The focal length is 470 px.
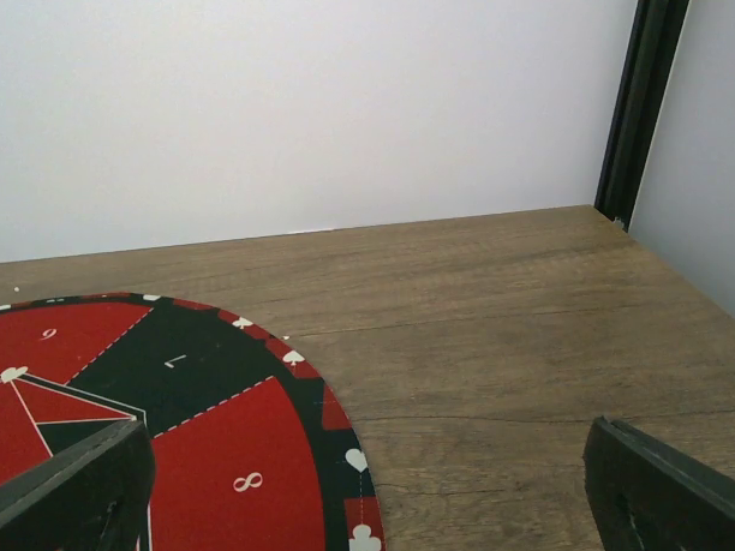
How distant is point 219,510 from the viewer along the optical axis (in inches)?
8.37

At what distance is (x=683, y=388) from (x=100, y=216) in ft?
1.690

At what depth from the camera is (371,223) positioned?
51.1cm

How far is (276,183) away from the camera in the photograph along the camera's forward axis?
476 mm

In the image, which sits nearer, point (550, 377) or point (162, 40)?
point (550, 377)

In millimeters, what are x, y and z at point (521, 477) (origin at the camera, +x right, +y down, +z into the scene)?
(73, 96, 222)

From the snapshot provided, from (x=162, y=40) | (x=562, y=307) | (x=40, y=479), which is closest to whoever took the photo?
(x=40, y=479)

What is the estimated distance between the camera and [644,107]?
44.2cm

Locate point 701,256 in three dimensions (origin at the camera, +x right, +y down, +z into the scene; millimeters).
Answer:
(286, -16, 402)

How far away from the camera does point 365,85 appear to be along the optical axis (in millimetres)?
436

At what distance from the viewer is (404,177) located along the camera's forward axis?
486 millimetres

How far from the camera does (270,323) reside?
1.120 ft

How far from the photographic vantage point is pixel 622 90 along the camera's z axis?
45.0 centimetres

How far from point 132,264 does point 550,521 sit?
0.398 m

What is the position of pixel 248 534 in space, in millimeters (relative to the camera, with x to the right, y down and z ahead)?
(-53, 114, 202)

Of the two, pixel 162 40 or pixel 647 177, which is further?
pixel 647 177

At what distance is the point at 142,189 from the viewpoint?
464 millimetres

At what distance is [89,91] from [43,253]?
0.613 feet

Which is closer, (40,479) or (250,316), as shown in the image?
(40,479)

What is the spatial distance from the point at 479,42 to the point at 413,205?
0.166 m

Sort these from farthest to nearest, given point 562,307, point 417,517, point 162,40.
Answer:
point 162,40 > point 562,307 > point 417,517

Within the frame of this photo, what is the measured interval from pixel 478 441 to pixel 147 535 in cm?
16.3

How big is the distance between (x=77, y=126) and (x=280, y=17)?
0.214 m
